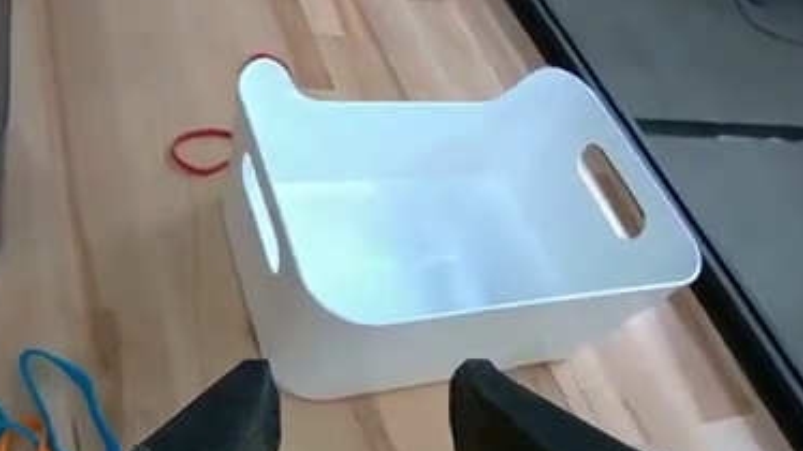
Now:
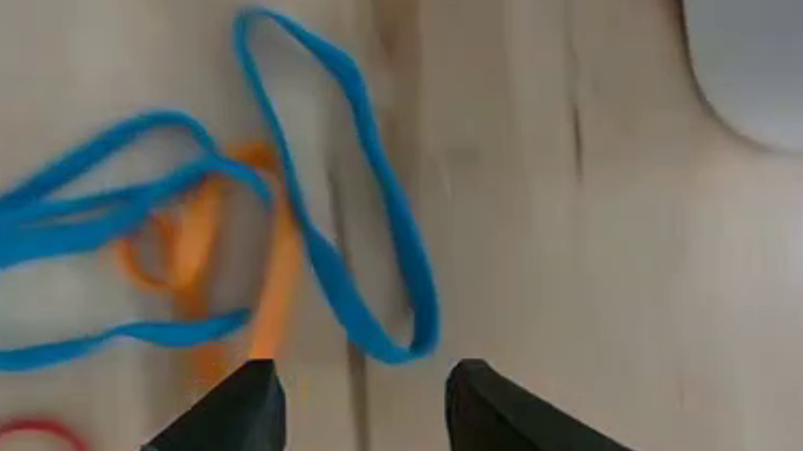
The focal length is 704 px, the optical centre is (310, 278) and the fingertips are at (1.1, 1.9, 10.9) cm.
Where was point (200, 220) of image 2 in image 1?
out of view
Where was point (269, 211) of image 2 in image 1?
[37, 449]
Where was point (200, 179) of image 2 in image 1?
out of view
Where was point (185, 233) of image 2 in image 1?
out of view
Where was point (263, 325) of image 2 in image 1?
out of view
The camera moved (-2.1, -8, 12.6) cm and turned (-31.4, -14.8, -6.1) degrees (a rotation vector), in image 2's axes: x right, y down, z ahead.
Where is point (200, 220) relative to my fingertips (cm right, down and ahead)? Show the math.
Match in image 1: out of view, so can't triangulate
Depth ~ 14.0 cm
Right of the camera = (x - centre x) * depth / focal length = (200 - 310) * 14.0 / 704 = -2.2 cm
Down from the camera = (y - centre y) * depth / focal length = (220 - 278) * 14.0 / 704 = -1.2 cm
From the fingertips = (right, down, depth) - fingertips = (-2.2, -1.2, 14.0) - (1.1, 1.9, 10.9) = (-3.3, -3.1, 3.1) cm
Between the fingers? no
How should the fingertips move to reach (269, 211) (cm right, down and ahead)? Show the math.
Match in image 1: (37, 449)
Lens distortion: small
Corrected for the turn = (37, 449) rotated by (31.4, 14.8, 6.1) degrees = (235, 33)
Shift in y = 33 - 211 = -178 px
Pixels from centre = 33 - 278 = -245 px
Depth = (focal length * move down - pixels from centre * move ahead) / shift = (704 * (-8) - (-245) * 12.6) / (-178) = (-5632 - (-3087)) / (-178) = -2545 / (-178) = 14.3 cm
Right of the camera = (x - centre x) * depth / focal length = (269 - 310) * 14.3 / 704 = -0.8 cm
Down from the camera = (y - centre y) * depth / focal length = (211 - 278) * 14.3 / 704 = -1.4 cm
From the fingertips = (right, down, depth) - fingertips = (-0.8, -1.4, 14.3) - (1.1, 1.9, 10.9) = (-1.9, -3.3, 3.4) cm
Between the fingers? no
